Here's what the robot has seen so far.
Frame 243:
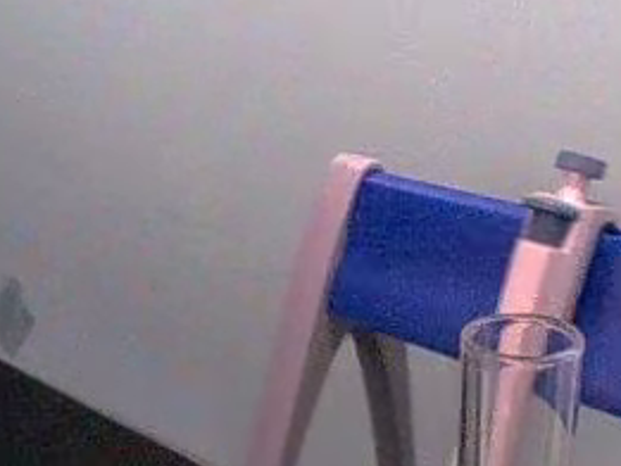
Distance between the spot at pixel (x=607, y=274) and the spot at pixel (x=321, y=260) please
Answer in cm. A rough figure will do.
The straight-line distance between the spot at pixel (x=607, y=274) and the spot at pixel (x=321, y=260) is 14 cm.
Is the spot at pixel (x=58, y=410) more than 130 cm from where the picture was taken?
Nope
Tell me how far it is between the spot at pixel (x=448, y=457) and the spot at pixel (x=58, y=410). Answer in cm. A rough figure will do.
Taking depth into account, the spot at pixel (x=448, y=457) and the spot at pixel (x=58, y=410) are 39 cm apart.
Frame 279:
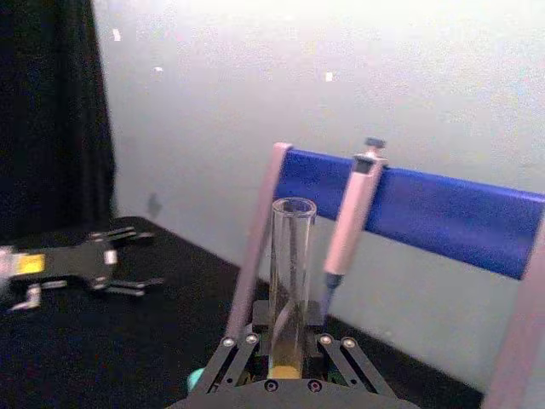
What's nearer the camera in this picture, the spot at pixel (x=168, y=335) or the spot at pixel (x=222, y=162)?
Of the two, the spot at pixel (x=168, y=335) and the spot at pixel (x=222, y=162), the one nearest the camera is the spot at pixel (x=168, y=335).
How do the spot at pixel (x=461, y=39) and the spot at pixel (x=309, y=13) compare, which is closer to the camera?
Of the spot at pixel (x=461, y=39) and the spot at pixel (x=309, y=13), the lower depth value goes to the spot at pixel (x=461, y=39).
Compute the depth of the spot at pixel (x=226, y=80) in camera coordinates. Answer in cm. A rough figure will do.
In this image, the depth of the spot at pixel (x=226, y=80) is roughly 61 cm.
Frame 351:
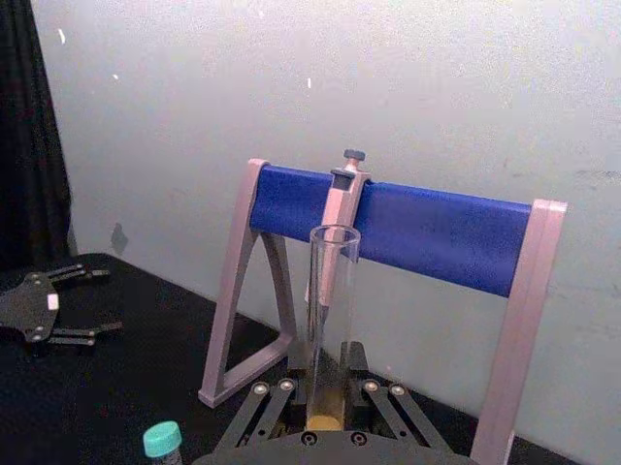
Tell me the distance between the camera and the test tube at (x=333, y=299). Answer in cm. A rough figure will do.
In camera coordinates, the test tube at (x=333, y=299) has a depth of 13 cm.
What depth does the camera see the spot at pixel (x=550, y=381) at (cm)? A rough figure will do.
From the viewpoint of this photo, the spot at pixel (x=550, y=381) is 38 cm away.
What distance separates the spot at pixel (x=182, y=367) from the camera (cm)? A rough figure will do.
Along the camera's viewing axis, the spot at pixel (x=182, y=367) is 50 cm out.
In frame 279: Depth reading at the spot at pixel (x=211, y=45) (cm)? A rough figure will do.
The photo places the spot at pixel (x=211, y=45) at a depth of 61 cm.
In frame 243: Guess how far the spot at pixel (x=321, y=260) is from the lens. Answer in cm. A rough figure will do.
The spot at pixel (x=321, y=260) lies at roughly 43 cm from the camera.
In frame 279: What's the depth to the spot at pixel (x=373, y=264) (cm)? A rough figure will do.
By my estimate, the spot at pixel (x=373, y=264) is 48 cm from the camera.
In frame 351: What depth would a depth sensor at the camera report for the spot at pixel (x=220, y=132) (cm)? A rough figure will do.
Looking through the camera, the spot at pixel (x=220, y=132) is about 58 cm away.
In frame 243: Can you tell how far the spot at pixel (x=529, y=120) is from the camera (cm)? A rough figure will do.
The spot at pixel (x=529, y=120) has a depth from the camera of 49 cm.
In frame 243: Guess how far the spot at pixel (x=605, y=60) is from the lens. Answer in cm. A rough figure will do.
The estimated depth of the spot at pixel (x=605, y=60) from the camera is 45 cm.
